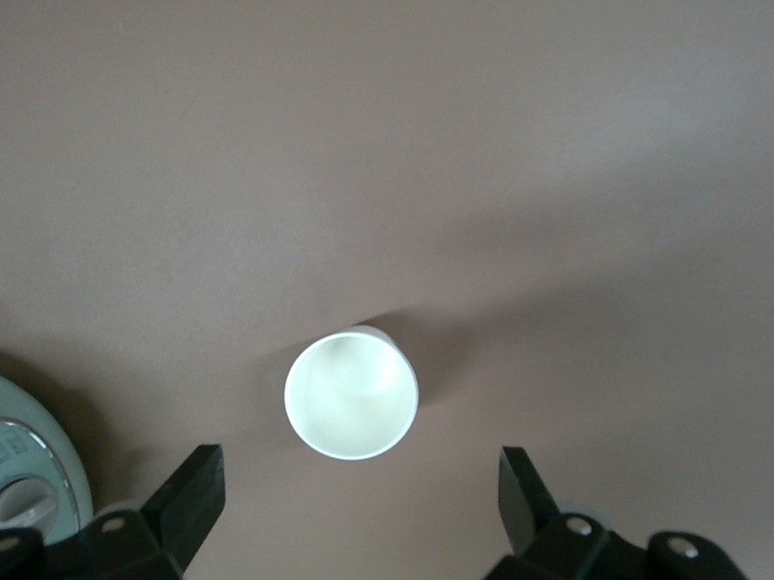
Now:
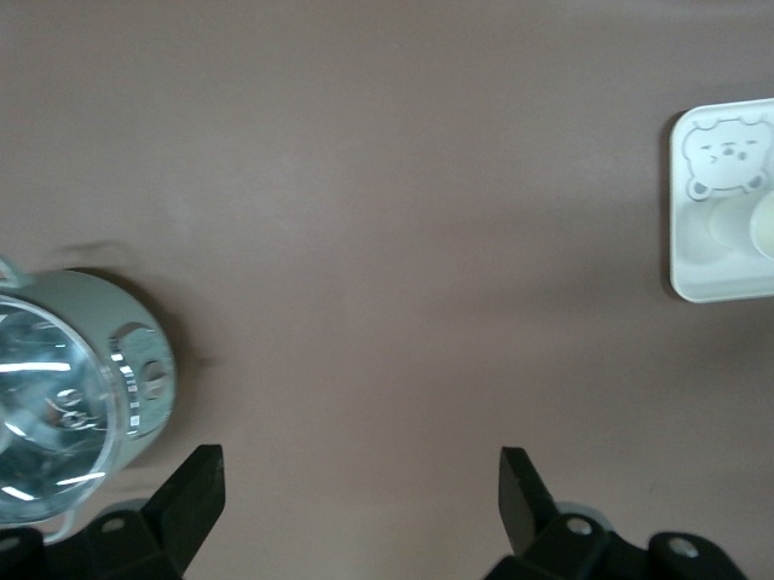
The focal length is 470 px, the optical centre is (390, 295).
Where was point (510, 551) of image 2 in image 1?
on the gripper
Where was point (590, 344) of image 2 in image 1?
[747, 310]
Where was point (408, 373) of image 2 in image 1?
[460, 414]
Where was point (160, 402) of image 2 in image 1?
hidden
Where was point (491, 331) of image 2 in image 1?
[581, 320]
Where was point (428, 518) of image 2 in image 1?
out of view
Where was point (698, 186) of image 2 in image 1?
out of view
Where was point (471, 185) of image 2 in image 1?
[501, 90]
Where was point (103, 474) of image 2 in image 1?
out of view
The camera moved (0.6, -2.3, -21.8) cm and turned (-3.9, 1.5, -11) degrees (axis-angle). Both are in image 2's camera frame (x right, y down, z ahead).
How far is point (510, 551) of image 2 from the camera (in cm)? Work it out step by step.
Same point in image 1: it moves with the camera, so can't triangulate
Estimated depth ≈ 62.2 cm
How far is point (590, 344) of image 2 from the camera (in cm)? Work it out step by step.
Same point in image 1: (747, 310)
Lens distortion: small
Corrected for the turn = (747, 310) rotated by (3.9, -1.5, 11) degrees = (720, 343)
Parallax in x = 720 - 590 = 130 px
Pixels from centre = 720 - 390 = 330 px
Depth = (focal length × move right - pixels from centre × move ahead) / parallax = (470 × 0.6 - 330 × (-21.8)) / 130 = (282 - (-7194)) / 130 = 7476 / 130 = 57.5 cm
